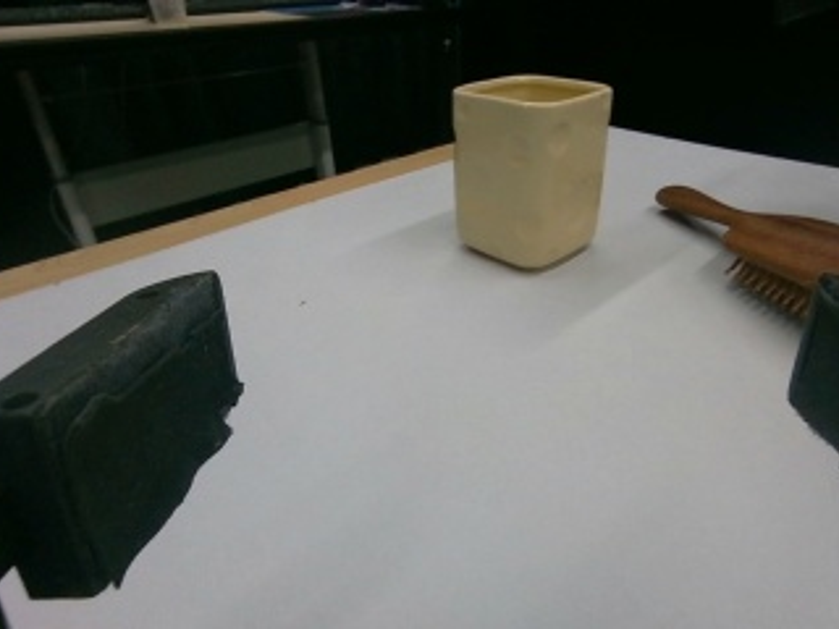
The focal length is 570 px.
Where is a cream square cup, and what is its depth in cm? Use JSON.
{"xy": [530, 119], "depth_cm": 32.5}
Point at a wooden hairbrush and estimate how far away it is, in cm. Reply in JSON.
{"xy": [787, 247], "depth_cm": 32.8}
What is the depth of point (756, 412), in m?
0.27
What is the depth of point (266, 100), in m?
2.00
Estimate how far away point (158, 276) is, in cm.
38.3
